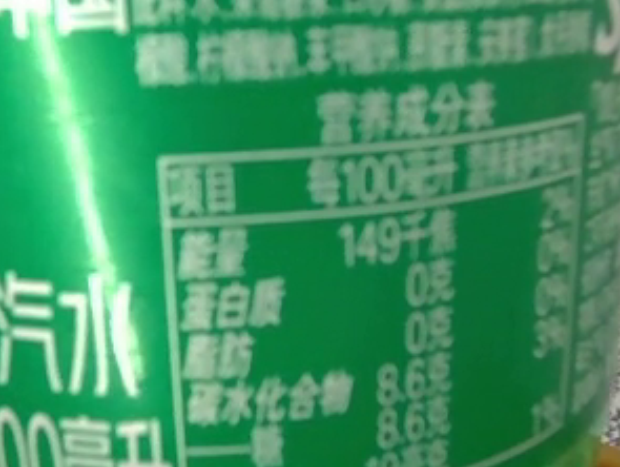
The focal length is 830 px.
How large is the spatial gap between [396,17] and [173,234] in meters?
0.019

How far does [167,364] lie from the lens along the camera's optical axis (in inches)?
2.09

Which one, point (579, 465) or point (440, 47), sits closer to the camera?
point (440, 47)

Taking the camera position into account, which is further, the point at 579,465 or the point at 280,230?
the point at 579,465

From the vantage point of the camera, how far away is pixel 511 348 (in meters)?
0.062

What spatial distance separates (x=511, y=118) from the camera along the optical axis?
0.057m

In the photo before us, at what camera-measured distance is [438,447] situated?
60 millimetres

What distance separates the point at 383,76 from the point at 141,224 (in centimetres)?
1.8

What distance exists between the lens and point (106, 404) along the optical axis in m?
0.054

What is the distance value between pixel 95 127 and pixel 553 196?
3.3 cm

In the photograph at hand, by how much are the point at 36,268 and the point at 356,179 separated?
0.021 meters

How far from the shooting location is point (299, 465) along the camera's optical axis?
57 millimetres

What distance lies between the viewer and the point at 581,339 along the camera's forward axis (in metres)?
0.068

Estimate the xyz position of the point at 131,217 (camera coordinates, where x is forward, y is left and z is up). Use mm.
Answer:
(51, 11, 1)

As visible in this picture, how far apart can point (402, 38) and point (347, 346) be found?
2.0 centimetres

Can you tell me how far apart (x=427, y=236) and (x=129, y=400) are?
0.073 ft

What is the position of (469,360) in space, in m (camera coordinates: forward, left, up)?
(0.060, -0.011, -0.009)

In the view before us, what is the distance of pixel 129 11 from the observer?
0.155 ft

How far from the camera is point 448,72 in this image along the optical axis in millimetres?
54

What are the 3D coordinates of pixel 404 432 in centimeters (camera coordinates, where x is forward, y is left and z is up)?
(5.9, -0.6, -1.4)

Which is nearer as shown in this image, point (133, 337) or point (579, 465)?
point (133, 337)
